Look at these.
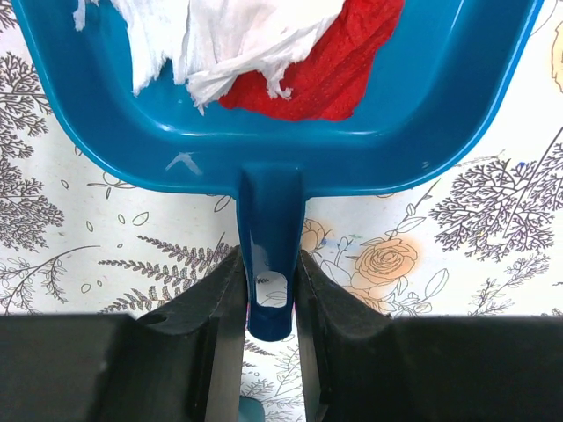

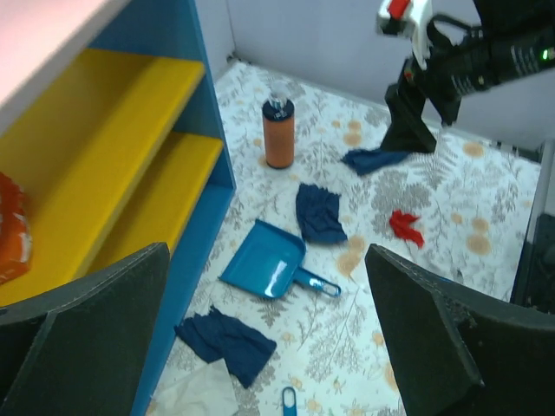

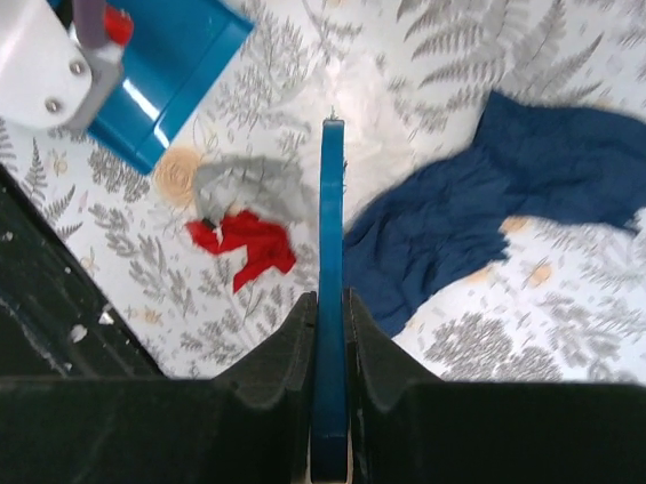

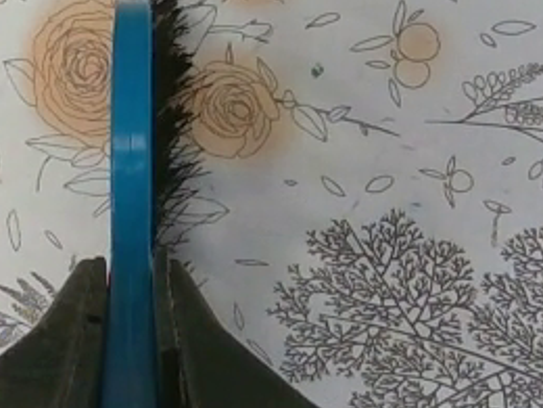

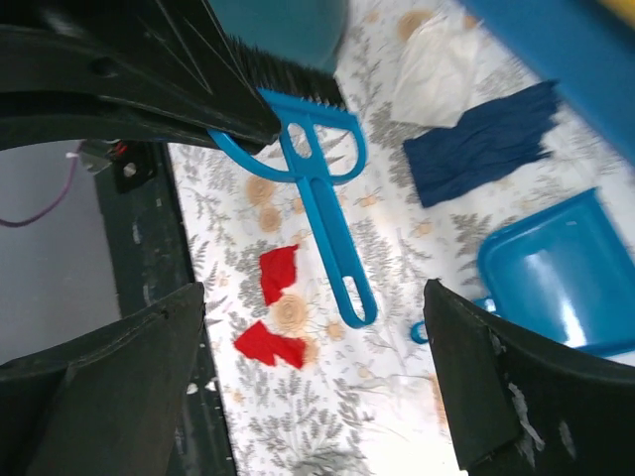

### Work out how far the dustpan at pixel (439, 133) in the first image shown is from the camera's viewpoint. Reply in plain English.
The camera is 100 mm from the dustpan at pixel (439, 133) in the first image shown.

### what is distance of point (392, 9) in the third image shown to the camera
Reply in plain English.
Point (392, 9) in the third image shown sits about 278 mm away.

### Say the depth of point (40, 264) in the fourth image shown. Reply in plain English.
It's about 248 mm away.

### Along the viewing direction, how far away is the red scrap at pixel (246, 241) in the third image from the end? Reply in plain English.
It's 318 mm away.

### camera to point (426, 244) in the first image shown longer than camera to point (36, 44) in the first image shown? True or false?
True.

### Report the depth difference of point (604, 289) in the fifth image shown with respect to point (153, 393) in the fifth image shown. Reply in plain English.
Around 206 mm deeper.

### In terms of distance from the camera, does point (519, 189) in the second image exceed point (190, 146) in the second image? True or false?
True.

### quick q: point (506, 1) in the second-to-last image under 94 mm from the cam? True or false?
False.

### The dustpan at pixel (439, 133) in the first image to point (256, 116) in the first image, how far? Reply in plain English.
My estimate is 55 mm.

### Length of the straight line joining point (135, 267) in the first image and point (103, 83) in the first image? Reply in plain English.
Roughly 88 mm.

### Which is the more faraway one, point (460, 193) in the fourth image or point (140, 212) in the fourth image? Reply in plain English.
My answer is point (460, 193) in the fourth image.

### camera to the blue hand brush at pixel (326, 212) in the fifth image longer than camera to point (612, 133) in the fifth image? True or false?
False.

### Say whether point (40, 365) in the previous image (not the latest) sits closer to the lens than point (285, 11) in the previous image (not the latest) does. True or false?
True.

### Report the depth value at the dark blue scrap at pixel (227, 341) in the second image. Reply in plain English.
It's about 491 mm away.

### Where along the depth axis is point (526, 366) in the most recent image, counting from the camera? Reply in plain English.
It's 77 mm away.

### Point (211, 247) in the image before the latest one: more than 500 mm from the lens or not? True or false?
False.

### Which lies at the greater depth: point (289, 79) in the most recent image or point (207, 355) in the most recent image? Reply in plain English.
Looks like point (207, 355) in the most recent image.

